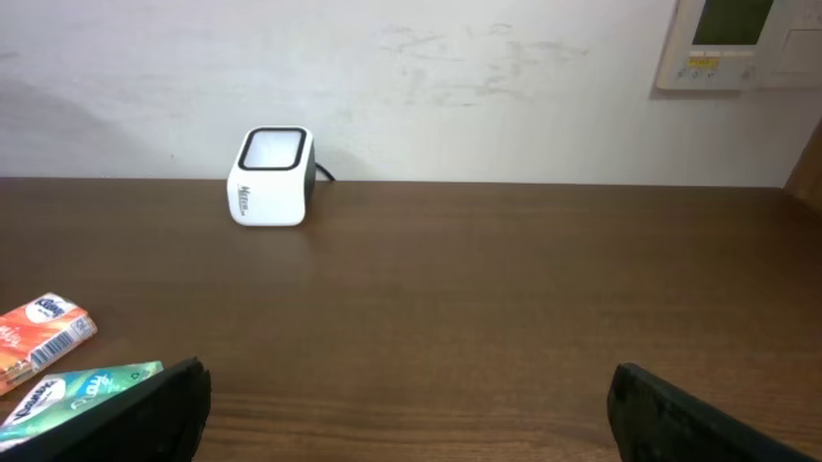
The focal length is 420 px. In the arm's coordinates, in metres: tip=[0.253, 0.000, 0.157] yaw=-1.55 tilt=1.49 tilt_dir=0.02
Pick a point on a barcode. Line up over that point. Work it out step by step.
Barcode: at (49, 350)
Going straight down, the gripper lands: below the picture
Error right in the picture: about -0.268 m
Error up in the picture: about 0.155 m
Picture right, in the arm's axes = (cos(yaw), sin(yaw)) = (cos(-1.55), sin(-1.55)) = (0.021, -1.000)
Picture up, in the arm's axes = (-sin(yaw), cos(yaw)) = (1.000, 0.021)
Move = error right * picture right + error up * picture up = -0.268 * (0.021, -1.000) + 0.155 * (1.000, 0.021) = (0.149, 0.271) m
New position = tip + move = (0.253, 0.000) + (0.149, 0.271) = (0.402, 0.271) m
Distance to move = sqrt(0.149^2 + 0.271^2) = 0.309 m
Lined up already (within 0.02 m)? 0.309 >= 0.02, so no
